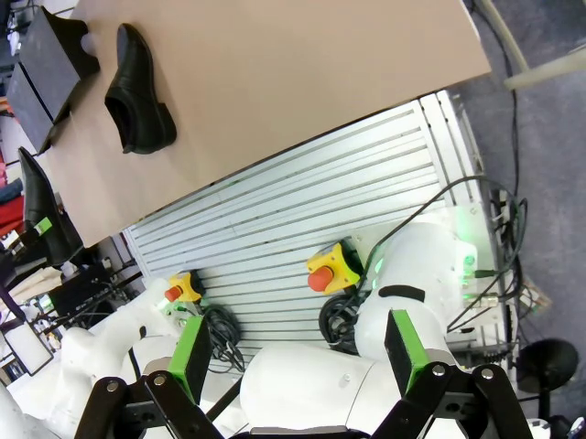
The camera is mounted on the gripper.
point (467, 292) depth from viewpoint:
51.4 cm
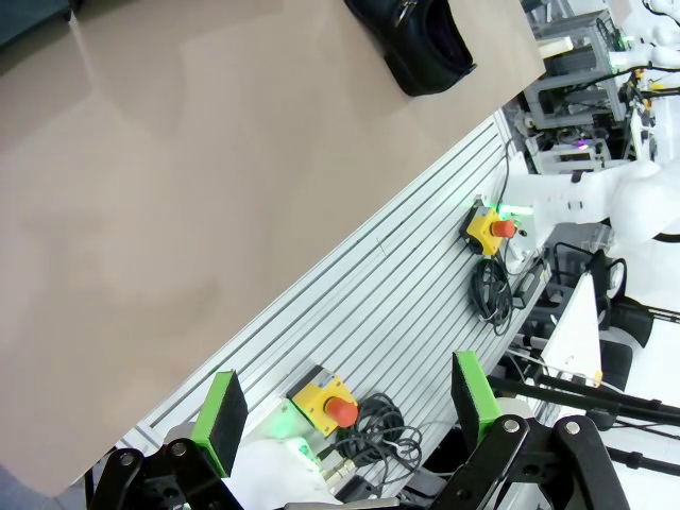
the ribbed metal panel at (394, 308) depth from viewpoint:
70.2 cm
